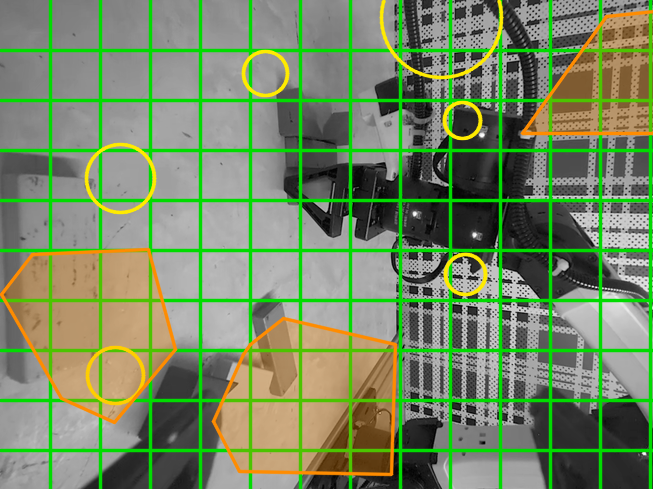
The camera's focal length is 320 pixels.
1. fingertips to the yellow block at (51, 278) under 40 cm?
yes
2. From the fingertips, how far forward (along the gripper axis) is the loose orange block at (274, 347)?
16.0 cm more.
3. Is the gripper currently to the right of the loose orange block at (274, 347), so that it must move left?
yes
